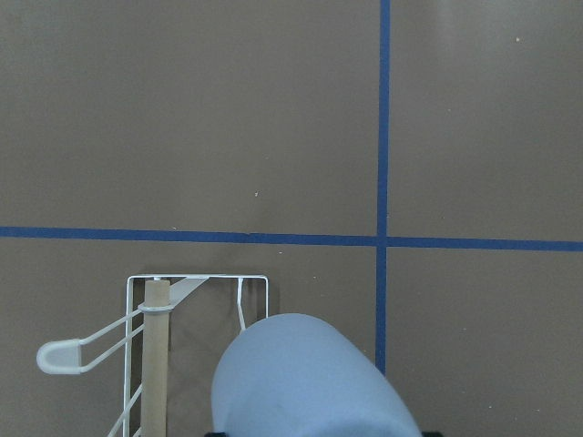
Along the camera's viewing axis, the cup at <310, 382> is 140 millimeters out.
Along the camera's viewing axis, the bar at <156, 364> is 239 millimeters out.
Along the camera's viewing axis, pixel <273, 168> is 421 millimeters out.
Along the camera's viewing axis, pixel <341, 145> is 426 millimeters out.
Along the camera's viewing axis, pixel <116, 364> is 407 millimeters out.
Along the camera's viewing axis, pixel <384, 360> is 420 millimeters out.
